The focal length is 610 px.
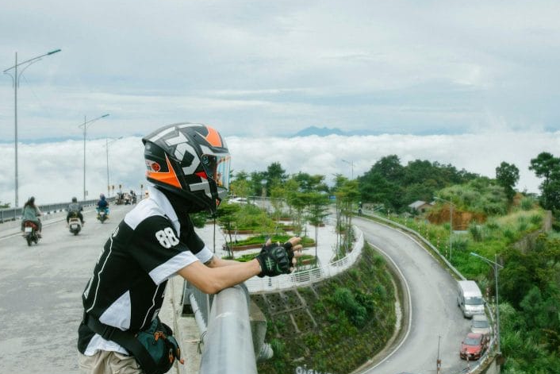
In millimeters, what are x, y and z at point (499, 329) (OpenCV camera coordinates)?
(13197, 8602, 36415)

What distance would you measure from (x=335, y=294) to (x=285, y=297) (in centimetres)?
421

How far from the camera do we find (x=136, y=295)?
284 centimetres

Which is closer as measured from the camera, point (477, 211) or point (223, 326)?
point (223, 326)

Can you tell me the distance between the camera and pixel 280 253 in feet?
9.37

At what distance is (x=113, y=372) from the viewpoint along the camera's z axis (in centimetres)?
283

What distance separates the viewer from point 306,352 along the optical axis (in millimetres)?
29728

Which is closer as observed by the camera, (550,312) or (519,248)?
(550,312)

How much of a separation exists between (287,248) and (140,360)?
2.70ft

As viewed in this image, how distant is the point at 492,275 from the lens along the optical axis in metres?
51.4

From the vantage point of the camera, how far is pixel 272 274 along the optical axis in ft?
9.08

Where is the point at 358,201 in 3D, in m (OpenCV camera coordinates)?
(8.85, 1.63, 68.89)

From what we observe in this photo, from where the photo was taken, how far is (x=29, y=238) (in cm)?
1559

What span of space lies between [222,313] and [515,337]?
41.6m

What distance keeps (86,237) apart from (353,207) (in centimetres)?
5360

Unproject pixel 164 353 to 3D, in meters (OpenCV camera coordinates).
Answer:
(-0.53, 0.77, 2.91)

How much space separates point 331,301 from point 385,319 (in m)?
7.34

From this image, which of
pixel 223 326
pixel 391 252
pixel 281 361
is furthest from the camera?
pixel 391 252

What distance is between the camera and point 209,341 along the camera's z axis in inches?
81.5

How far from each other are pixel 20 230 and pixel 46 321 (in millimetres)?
13095

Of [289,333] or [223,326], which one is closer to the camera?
[223,326]

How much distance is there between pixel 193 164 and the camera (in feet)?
9.72

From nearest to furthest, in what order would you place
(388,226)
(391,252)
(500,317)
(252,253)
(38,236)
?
(38,236)
(252,253)
(500,317)
(391,252)
(388,226)
